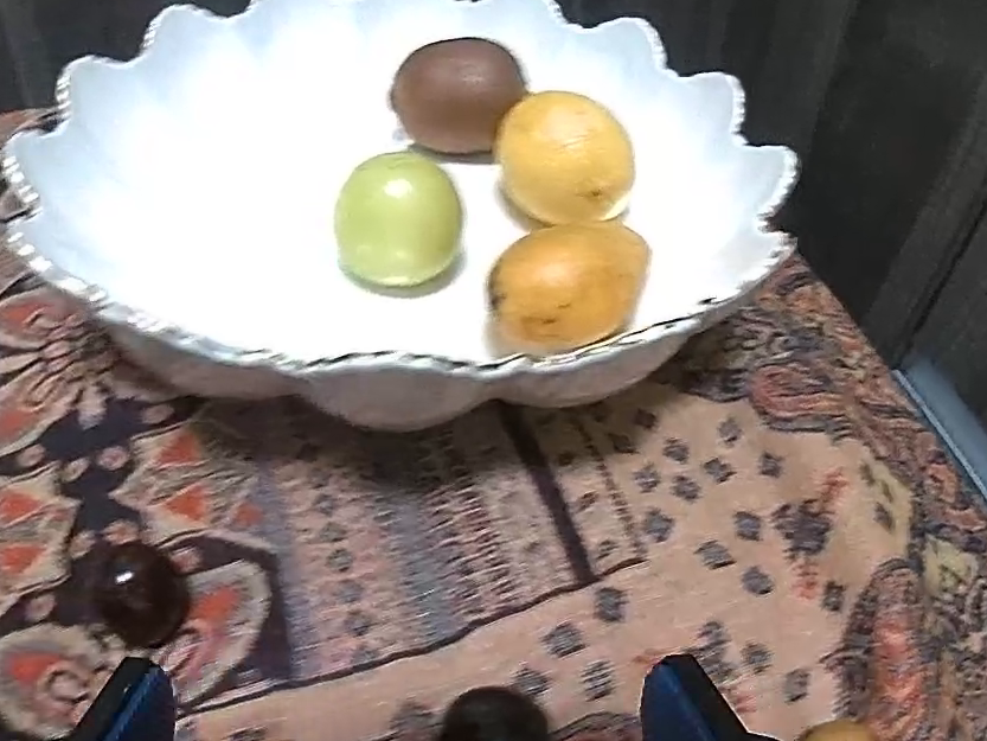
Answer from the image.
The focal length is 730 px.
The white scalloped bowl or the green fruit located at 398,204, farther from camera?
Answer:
white scalloped bowl
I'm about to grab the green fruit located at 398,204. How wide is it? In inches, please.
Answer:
1.7
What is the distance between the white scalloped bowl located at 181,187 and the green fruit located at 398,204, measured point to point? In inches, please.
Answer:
4.2
